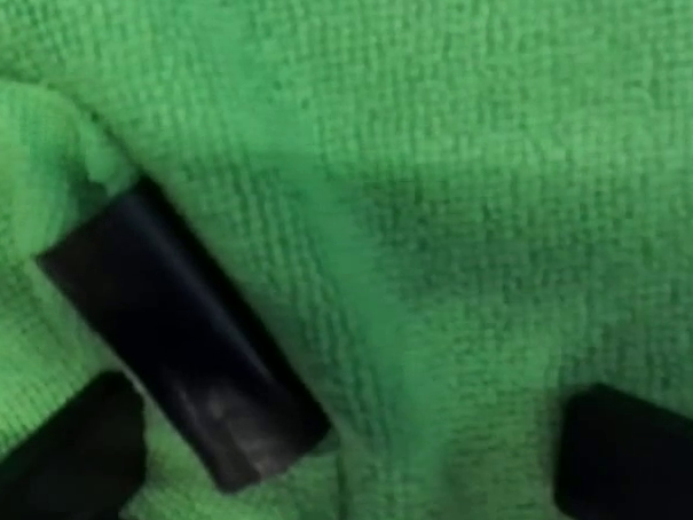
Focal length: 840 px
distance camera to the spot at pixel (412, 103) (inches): 5.0
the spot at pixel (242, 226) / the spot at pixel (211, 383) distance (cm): 2.4
